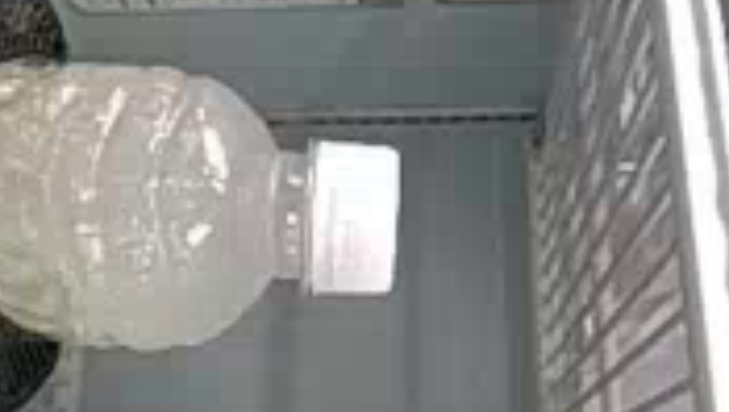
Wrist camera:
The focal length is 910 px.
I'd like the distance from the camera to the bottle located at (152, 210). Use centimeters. 16.7cm or so.
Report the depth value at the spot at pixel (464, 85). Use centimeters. Somewhere near 51.1cm.
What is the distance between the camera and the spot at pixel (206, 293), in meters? Around 0.176m.
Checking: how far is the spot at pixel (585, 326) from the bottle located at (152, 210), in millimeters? Best guess: 267mm.
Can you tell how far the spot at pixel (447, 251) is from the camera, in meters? 0.560m or so.
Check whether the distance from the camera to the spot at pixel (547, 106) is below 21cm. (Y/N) N
